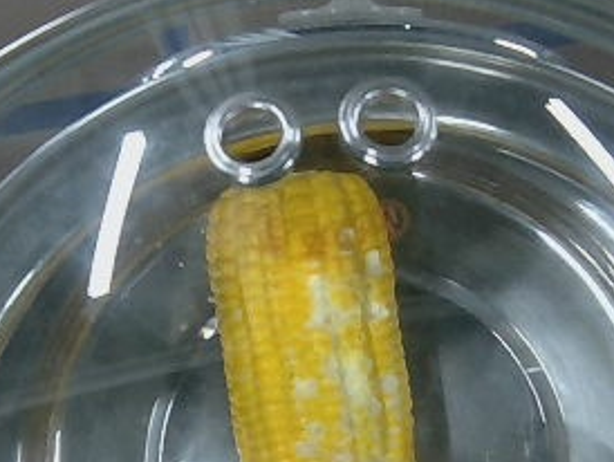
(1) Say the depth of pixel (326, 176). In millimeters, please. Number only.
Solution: 249
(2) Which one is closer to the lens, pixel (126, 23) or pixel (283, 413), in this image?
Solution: pixel (126, 23)
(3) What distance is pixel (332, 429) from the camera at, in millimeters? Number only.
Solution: 268
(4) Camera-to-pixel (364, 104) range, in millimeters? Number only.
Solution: 230
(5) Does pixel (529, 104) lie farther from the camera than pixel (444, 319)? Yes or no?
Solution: no
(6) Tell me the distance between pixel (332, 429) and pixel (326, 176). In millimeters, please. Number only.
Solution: 68
